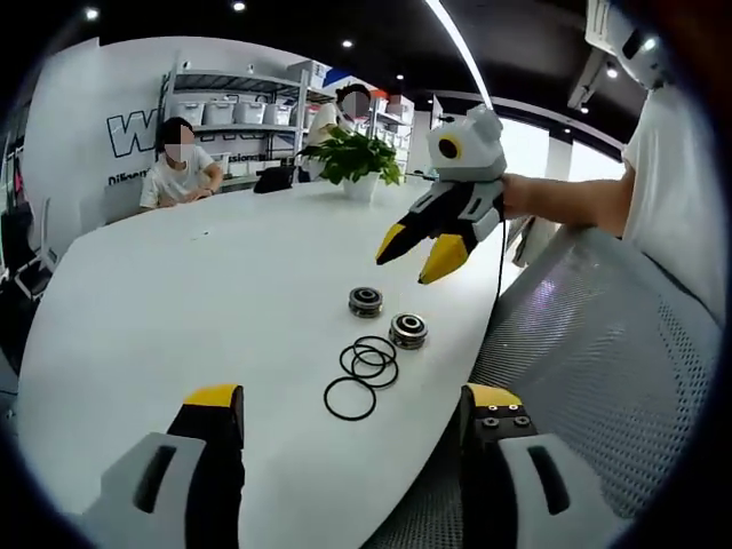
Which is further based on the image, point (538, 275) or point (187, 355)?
point (538, 275)

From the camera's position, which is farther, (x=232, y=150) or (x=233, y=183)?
(x=232, y=150)

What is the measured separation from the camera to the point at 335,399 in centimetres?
18.5

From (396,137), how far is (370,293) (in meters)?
4.625

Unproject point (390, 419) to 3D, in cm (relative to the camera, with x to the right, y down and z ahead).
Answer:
(2.4, 11.4, 17.2)

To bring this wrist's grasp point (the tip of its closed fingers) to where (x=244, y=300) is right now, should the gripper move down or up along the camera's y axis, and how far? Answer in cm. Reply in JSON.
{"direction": "up", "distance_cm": 3.0}

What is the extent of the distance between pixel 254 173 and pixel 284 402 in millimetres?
2741

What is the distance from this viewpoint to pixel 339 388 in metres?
0.196

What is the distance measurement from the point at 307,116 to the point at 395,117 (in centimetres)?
204.1

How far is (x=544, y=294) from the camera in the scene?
9.50 inches

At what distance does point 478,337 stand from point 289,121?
2.896m

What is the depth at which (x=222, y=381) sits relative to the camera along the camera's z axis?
17.9 centimetres

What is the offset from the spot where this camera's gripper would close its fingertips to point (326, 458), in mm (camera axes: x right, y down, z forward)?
(-28, 70, 21)

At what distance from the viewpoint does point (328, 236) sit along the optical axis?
53.6 cm

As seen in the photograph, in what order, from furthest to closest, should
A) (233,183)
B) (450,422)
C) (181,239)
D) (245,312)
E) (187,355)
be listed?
1. (233,183)
2. (181,239)
3. (245,312)
4. (187,355)
5. (450,422)

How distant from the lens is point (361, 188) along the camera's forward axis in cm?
93.2

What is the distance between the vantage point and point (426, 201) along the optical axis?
0.253 metres

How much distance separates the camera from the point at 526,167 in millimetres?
3916

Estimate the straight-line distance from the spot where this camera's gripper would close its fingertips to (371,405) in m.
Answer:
0.083

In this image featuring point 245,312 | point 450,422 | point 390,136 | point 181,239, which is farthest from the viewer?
point 390,136

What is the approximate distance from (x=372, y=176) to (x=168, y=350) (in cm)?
90.4

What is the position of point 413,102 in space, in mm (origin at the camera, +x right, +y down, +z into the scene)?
(1165, -3922, 4254)

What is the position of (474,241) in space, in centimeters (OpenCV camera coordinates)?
(9.9, -3.2, 19.4)

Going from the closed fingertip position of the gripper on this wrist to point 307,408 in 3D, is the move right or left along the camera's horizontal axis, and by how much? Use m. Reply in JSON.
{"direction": "left", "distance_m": 0.047}

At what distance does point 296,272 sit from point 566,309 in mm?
371

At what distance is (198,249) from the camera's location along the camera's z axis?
413 millimetres

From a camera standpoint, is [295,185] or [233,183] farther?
[233,183]
